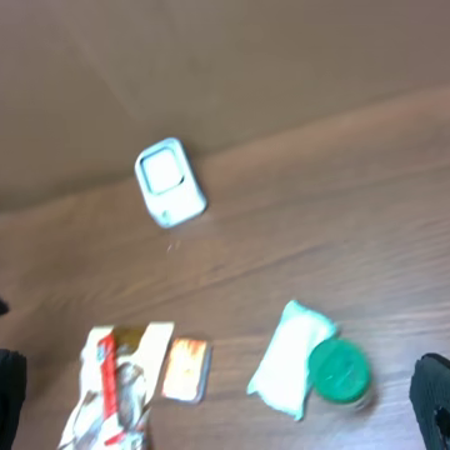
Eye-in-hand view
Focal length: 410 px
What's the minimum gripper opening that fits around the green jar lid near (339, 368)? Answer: 0.061 m.
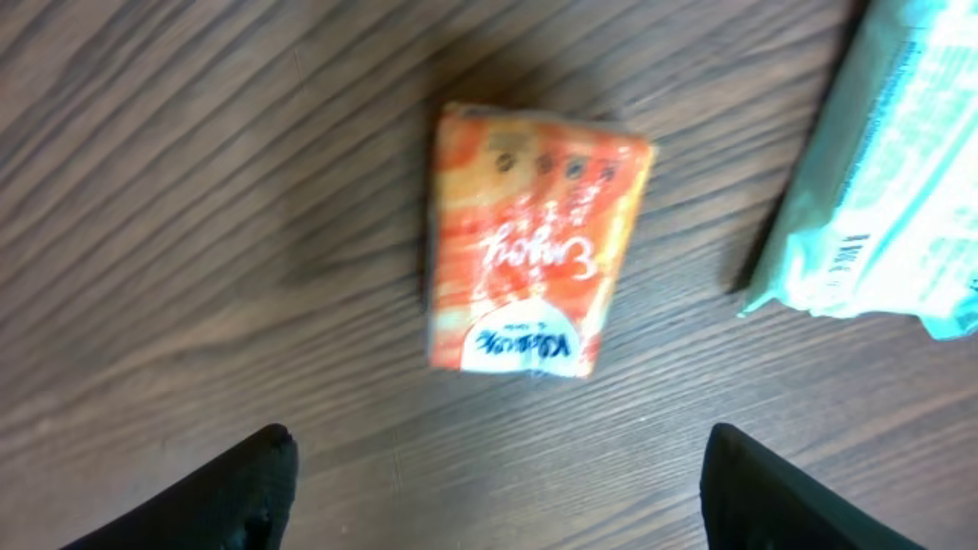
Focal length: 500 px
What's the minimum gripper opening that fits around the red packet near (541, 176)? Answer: 0.051 m.
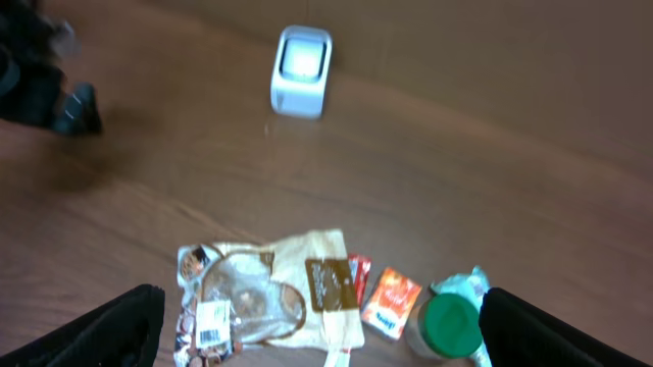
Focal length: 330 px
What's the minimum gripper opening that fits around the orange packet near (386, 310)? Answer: 0.050 m.
